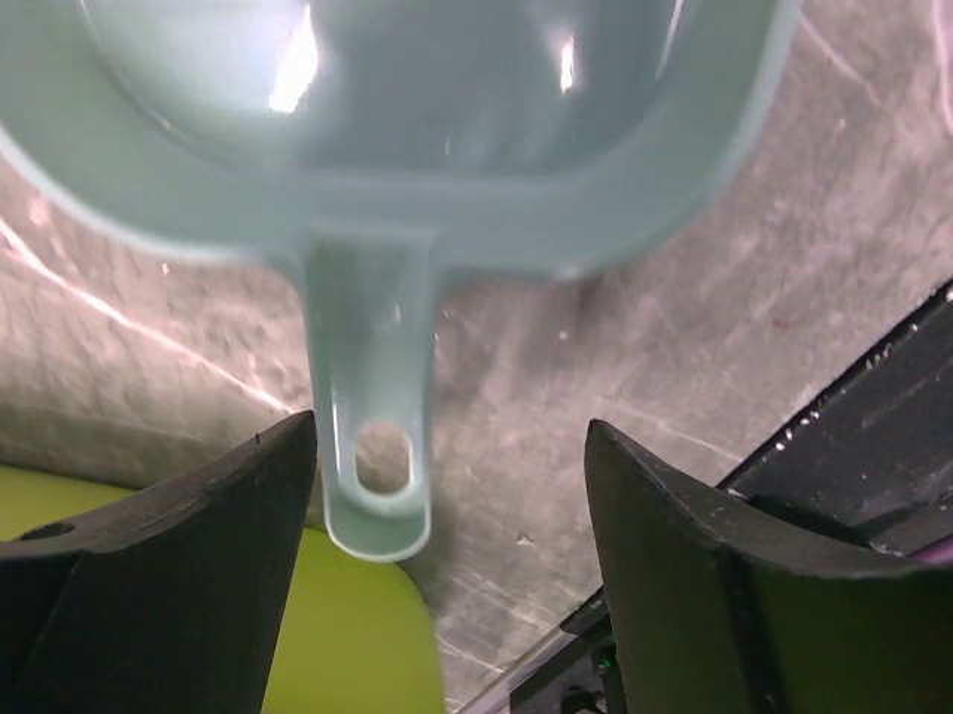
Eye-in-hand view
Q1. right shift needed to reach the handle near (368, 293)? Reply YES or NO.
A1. NO.

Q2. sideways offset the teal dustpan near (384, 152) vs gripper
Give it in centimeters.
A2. 1.5 cm to the left.

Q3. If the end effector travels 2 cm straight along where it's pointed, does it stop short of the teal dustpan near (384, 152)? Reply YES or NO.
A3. YES.

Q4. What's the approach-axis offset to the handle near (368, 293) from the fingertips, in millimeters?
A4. Roughly 28 mm.

